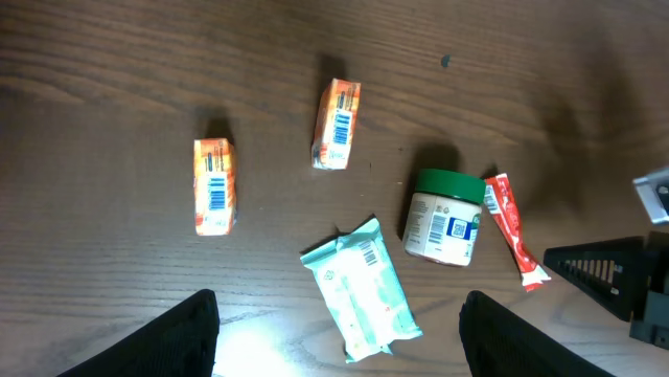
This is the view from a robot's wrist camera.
Depth comparison between pixel (x=256, y=75) and pixel (x=561, y=180): which is farther? Format: JSON
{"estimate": "pixel (x=561, y=180)"}
Depth comparison between pixel (x=289, y=242) and pixel (x=554, y=42): which is farther? Format: JSON
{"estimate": "pixel (x=554, y=42)"}
Please report the distance between the lens and pixel (x=476, y=105). (in millimeters) Format: JSON
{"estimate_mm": 384}
So how far away from us is pixel (x=467, y=117) in this picture, in millimeters? Format: JSON
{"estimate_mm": 382}
How far off is pixel (x=398, y=271) from whoever took this picture, in millimeters? Format: JSON
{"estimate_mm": 365}
